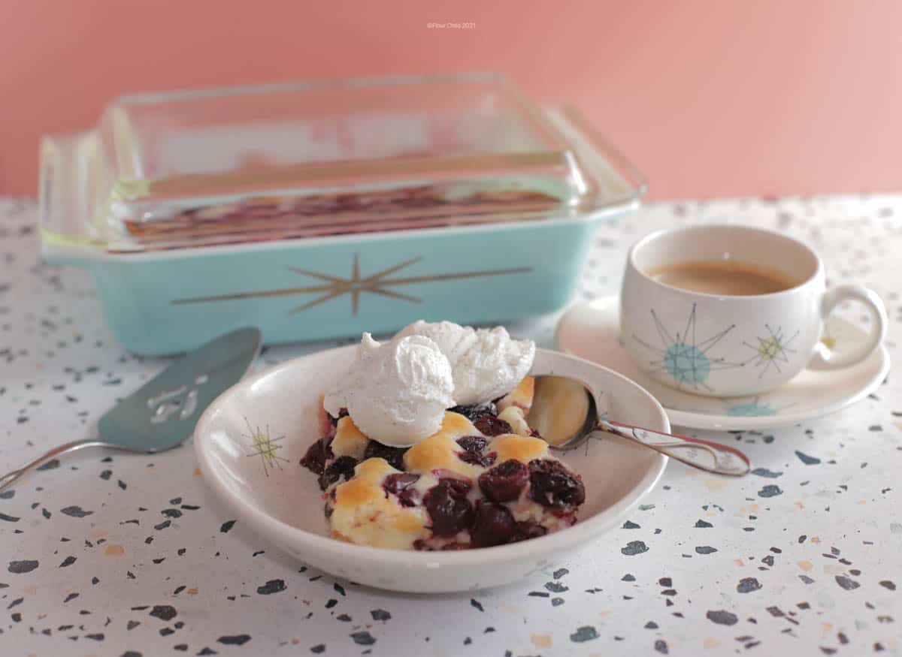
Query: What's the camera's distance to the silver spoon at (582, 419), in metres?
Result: About 0.559 metres.
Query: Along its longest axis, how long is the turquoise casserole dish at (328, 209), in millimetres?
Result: About 295 millimetres.
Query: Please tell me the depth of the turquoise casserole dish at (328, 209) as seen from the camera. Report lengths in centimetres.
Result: About 65.3 centimetres.
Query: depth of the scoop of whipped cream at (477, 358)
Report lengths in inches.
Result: About 21.9 inches.
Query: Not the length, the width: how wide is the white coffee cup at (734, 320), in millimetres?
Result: About 75 millimetres.
